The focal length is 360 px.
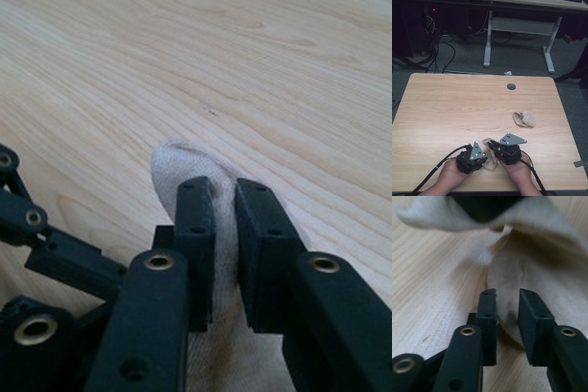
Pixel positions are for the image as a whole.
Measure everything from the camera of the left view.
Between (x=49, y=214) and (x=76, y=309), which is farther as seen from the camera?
(x=49, y=214)

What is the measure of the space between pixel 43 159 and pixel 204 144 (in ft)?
0.32

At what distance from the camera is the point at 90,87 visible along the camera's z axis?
255 millimetres

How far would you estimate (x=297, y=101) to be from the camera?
0.23 m

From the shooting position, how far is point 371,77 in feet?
0.81

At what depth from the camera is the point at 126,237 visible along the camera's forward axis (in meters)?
0.17

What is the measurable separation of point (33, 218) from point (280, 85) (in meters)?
0.19

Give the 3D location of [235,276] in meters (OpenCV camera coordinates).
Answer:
(0.011, 0.022, 0.096)

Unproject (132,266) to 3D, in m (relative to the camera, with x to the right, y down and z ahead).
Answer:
(-0.012, 0.014, 0.069)

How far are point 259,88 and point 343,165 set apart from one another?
0.273ft

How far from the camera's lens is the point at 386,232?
0.551ft

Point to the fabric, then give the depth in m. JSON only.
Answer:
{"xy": [173, 160], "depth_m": 0.108}

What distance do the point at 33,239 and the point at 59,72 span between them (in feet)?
0.62

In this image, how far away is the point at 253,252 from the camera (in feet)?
0.27

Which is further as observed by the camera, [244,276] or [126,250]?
[126,250]

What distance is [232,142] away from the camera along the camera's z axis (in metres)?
0.21

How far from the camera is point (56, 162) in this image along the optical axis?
0.21 meters

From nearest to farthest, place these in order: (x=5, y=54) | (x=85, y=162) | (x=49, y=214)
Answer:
(x=49, y=214)
(x=85, y=162)
(x=5, y=54)
